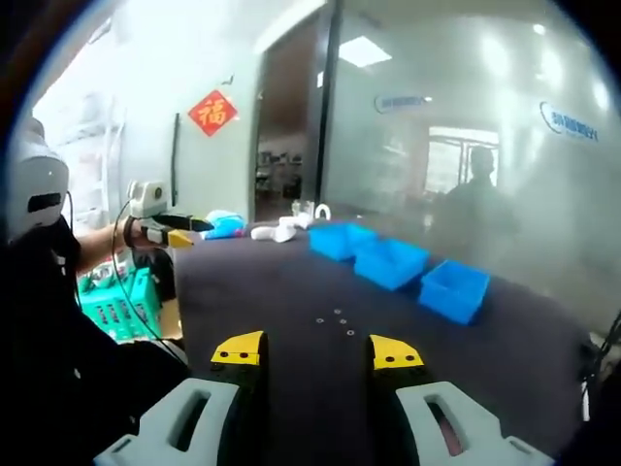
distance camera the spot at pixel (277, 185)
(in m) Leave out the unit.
1.548
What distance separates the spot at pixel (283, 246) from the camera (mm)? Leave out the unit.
575
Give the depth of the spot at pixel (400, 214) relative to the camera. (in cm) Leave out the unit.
71.7
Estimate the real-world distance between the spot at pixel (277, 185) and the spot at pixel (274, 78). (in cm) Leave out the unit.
98.7
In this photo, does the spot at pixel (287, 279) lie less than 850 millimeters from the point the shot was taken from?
yes
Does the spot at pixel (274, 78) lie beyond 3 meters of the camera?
no
